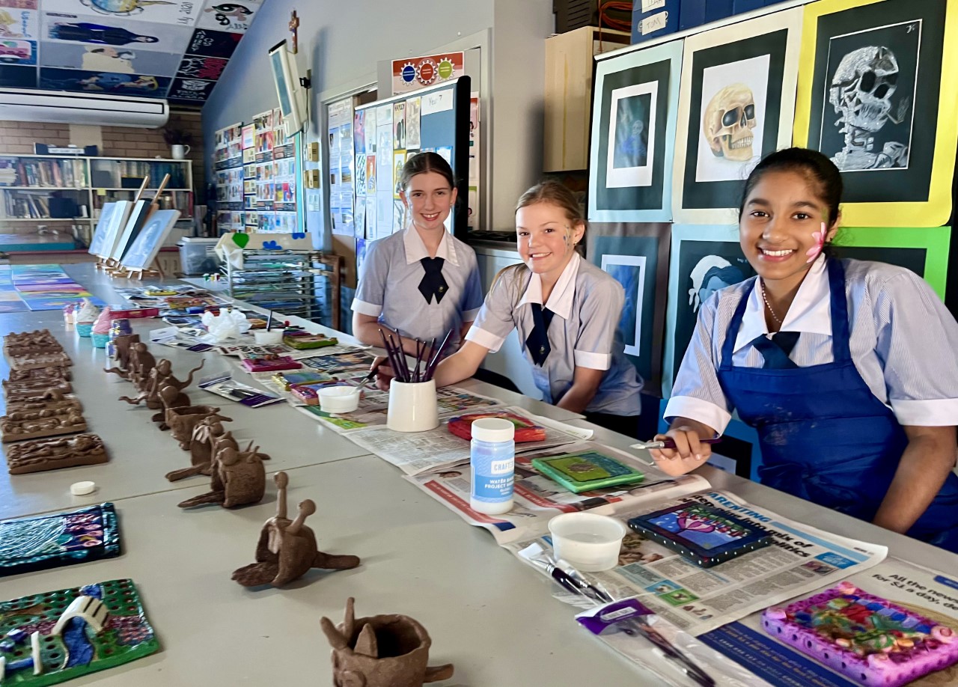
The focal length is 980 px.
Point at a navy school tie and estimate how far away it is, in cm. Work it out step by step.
Pixel: (539, 334)
Endpoints: (539, 365), (540, 304)
Size in the image = sqrt((540 - 539)**2 + (365 - 304)**2) = 61 px
True size ~ 14.0 cm
Distance = focal length * true size / size in the image = 980 * 14.0 / 61 = 224.9 cm
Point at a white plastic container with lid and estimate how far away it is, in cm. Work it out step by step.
Pixel: (492, 465)
Endpoints: (492, 515), (493, 417)
Size in the image = sqrt((493 - 492)**2 + (515 - 417)**2) = 98 px
True size ~ 14.1 cm
Distance = focal length * true size / size in the image = 980 * 14.1 / 98 = 141.0 cm
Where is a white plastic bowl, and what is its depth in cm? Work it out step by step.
Pixel: (587, 539)
Endpoints: (549, 530), (620, 547)
Size in the image = sqrt((620 - 549)**2 + (547 - 530)**2) = 73 px
True size ~ 9.8 cm
Distance = focal length * true size / size in the image = 980 * 9.8 / 73 = 131.6 cm
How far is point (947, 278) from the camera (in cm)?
193.9
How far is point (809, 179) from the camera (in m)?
1.725
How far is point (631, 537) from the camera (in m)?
1.366
